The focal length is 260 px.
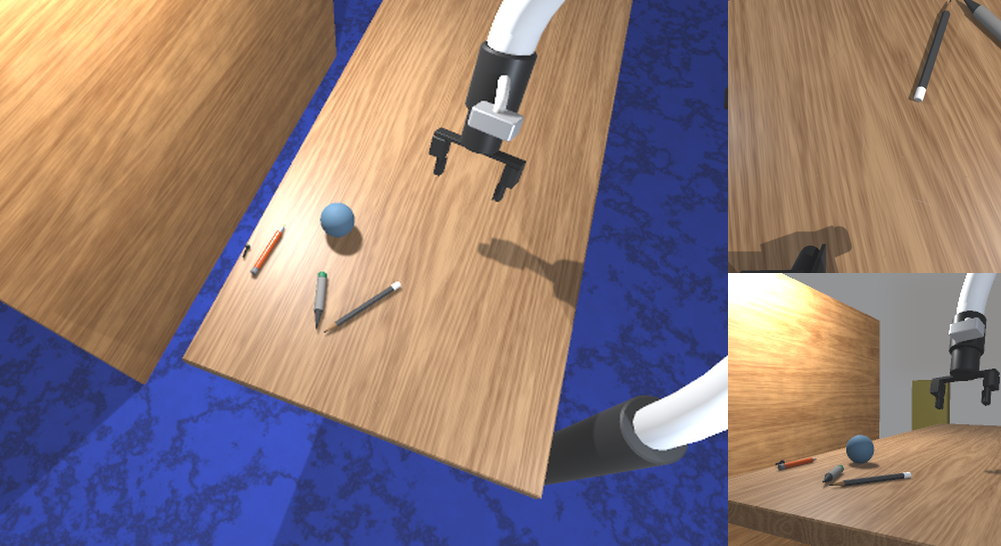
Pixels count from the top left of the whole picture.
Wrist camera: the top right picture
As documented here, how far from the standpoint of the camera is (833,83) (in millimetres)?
291

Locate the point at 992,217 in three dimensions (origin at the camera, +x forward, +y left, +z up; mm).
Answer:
(225, -112, -71)

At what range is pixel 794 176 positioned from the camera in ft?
0.841

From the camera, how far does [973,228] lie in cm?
22.3

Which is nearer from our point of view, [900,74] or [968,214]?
[968,214]

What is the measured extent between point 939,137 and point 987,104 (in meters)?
0.062

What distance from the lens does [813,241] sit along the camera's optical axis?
233 millimetres

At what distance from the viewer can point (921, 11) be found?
1.033 feet

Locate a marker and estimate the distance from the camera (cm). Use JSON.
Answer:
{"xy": [995, 26], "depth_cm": 28.0}

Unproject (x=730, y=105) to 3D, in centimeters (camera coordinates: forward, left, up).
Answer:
(29.4, 15.1, 3.5)

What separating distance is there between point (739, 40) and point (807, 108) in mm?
139

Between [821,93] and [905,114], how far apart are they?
96mm

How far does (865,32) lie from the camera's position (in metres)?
0.312

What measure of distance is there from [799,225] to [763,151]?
8.6cm

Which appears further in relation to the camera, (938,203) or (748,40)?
(748,40)

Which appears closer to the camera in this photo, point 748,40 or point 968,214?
point 968,214

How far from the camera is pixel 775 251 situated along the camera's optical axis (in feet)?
0.765

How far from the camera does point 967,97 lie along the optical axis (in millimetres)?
268

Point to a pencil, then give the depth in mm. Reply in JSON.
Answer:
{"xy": [932, 54], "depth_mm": 280}
